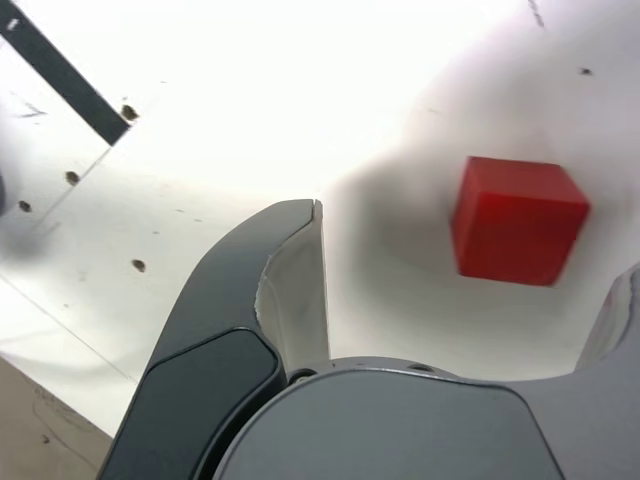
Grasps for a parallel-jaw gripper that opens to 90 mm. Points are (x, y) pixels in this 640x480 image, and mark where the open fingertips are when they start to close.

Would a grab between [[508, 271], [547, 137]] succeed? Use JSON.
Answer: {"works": true}

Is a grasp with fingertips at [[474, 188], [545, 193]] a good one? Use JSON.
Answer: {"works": false, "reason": "too_narrow"}

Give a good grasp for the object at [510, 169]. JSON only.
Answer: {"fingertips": [[406, 221], [609, 211]]}

